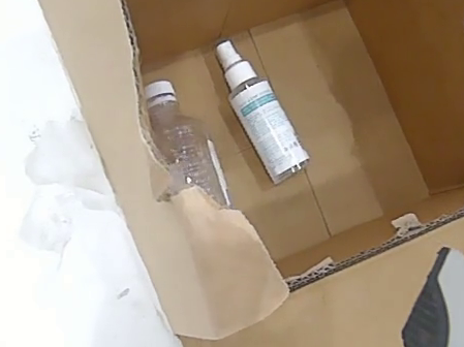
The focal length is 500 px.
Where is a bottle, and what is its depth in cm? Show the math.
Location: (267, 124)
Edges: (222, 41), (293, 174)
Apparent size = √((293 − 222)² + (174 − 41)²) = 151 px
True size ≈ 14.3 cm
Distance from the camera = focal length × true size ÷ apparent size = 500 × 14.3 ÷ 151 = 47.4 cm
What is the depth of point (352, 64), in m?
0.490
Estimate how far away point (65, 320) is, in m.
0.446
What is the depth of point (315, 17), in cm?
49.2
